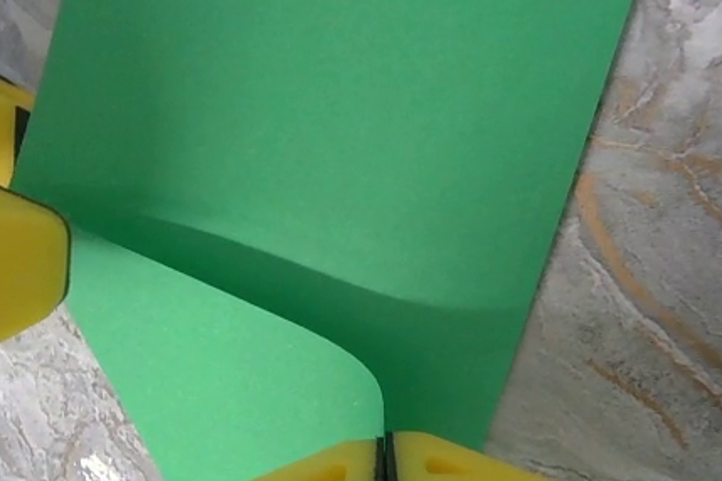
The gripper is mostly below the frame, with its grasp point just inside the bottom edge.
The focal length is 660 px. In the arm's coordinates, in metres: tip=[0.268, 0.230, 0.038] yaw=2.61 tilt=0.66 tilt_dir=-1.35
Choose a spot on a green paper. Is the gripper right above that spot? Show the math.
Green paper: at (337, 32)
Going straight down, the gripper lands at: (447, 426)
Offset right in the image ≈ -0.016 m
Offset up in the image ≈ 0.069 m
Image right, in the arm's axes = (cos(yaw), sin(yaw)) = (cos(2.61), sin(2.61)) = (-0.862, 0.507)
Image up, in the arm's axes = (-sin(yaw), cos(yaw)) = (-0.507, -0.862)
Move = offset right · image right + offset up · image up = -0.016 · (-0.862, 0.507) + 0.069 · (-0.507, -0.862) = (-0.021, -0.068) m
Goal = tip + move = (0.268, 0.230) + (-0.021, -0.068) = (0.247, 0.162) m
Length of the move = √((-0.021)² + (-0.068)²) = 0.071 m
Lined up (within 0.02 m)? 0.071 ≥ 0.02, so no
